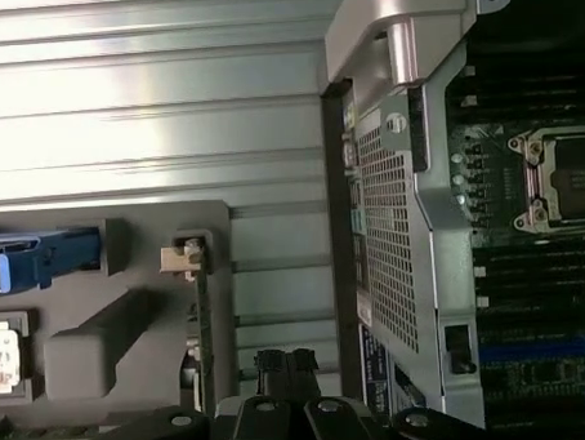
Between the holder @ (85, 345) and the spot at (90, 271), the more distant from the lens is the spot at (90, 271).
Between the spot at (293, 288) and the case wall @ (394, 204), the one more in the foreground is the case wall @ (394, 204).
Straight-line distance, the spot at (293, 288) to the holder @ (85, 345): 7 inches.
For the spot at (406, 334) versus the spot at (125, 416), the deeper object is the spot at (125, 416).
From the look of it, the spot at (172, 31) is 14 inches from the camera.
